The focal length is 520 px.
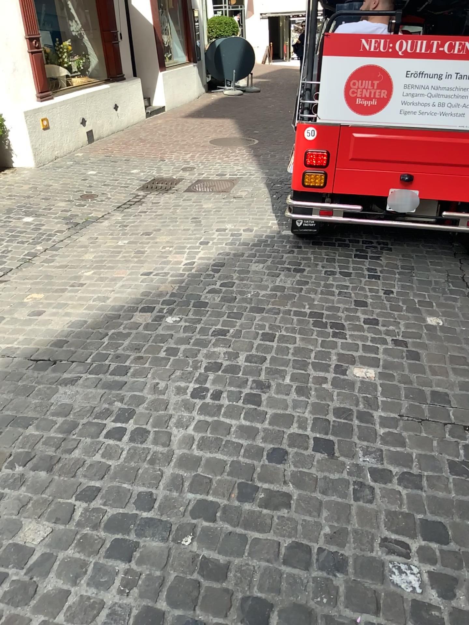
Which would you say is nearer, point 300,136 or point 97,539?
point 97,539

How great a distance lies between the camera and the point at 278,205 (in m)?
4.53

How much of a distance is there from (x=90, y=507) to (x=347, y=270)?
231cm

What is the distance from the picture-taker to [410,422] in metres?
2.16

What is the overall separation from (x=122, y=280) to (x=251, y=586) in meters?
2.31

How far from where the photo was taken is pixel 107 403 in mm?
2293

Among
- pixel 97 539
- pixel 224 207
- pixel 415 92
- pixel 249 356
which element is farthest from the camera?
pixel 224 207

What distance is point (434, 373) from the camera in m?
2.46

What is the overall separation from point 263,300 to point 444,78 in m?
1.68

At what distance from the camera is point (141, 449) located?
2.03 m

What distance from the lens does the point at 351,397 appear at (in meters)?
2.30

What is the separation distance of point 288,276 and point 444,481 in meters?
1.79

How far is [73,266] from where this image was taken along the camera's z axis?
3.77 m

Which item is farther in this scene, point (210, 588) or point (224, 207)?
point (224, 207)

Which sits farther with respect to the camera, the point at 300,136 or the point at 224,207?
the point at 224,207

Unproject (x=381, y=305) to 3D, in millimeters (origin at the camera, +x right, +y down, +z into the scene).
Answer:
(871, -3, 3068)

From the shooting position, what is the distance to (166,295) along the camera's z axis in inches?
126

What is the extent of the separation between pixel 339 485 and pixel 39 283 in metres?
2.53

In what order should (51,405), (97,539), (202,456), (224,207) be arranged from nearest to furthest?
1. (97,539)
2. (202,456)
3. (51,405)
4. (224,207)

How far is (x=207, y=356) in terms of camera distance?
259 cm

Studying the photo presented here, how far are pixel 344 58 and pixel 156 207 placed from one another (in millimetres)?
2307

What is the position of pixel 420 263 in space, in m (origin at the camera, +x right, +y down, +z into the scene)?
(1.30, -0.29, 3.61)

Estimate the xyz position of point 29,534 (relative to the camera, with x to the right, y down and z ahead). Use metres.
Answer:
(-0.66, 0.74, 1.69)
